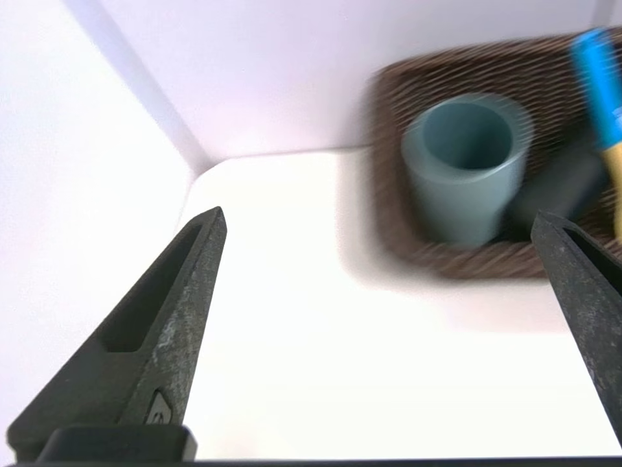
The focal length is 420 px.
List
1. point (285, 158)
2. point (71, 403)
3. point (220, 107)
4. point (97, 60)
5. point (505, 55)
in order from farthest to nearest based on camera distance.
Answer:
point (285, 158)
point (220, 107)
point (97, 60)
point (505, 55)
point (71, 403)

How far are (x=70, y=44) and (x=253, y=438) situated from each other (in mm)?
336

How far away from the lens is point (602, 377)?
0.273 ft

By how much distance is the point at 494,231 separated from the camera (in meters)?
0.322

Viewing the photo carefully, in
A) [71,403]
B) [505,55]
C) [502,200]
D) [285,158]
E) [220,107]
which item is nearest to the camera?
[71,403]

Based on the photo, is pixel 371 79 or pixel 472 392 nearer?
pixel 472 392

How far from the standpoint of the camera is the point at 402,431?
29.9 centimetres

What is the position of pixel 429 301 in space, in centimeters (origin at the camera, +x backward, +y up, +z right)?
(-34.6, -5.8, 10.0)

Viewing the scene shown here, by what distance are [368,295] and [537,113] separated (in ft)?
0.731

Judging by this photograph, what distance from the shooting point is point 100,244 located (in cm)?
35.6

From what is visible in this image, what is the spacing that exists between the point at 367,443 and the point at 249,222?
25.0 centimetres

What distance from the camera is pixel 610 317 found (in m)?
0.079

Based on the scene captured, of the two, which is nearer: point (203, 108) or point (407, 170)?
point (407, 170)

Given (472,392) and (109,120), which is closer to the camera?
(472,392)

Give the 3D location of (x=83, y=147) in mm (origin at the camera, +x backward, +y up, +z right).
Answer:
(-344, 68, -179)

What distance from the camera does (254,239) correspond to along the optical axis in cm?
44.1

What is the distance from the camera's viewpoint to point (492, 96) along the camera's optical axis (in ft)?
1.168

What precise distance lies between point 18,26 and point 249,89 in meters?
0.189

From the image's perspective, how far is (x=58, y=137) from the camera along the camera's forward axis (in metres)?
0.324

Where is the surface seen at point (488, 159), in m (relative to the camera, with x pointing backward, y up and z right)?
(-0.326, 0.060, 0.143)

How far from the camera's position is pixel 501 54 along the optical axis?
0.328 meters

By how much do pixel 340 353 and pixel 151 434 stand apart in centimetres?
29.8

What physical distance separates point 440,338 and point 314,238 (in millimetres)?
157
